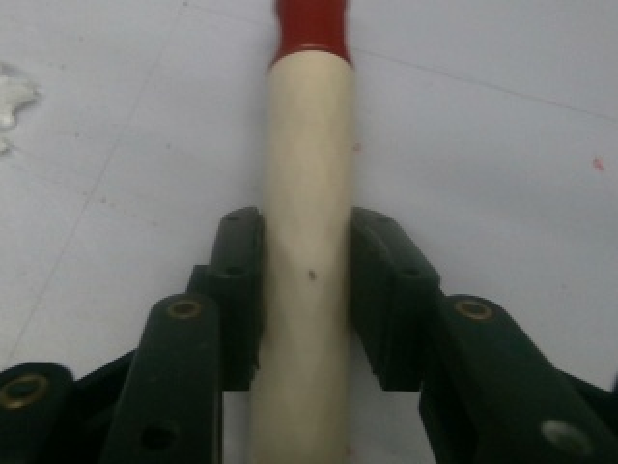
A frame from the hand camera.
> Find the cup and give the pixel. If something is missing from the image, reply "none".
none
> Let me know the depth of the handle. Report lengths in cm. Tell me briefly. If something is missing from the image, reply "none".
Close to 9.3 centimeters.
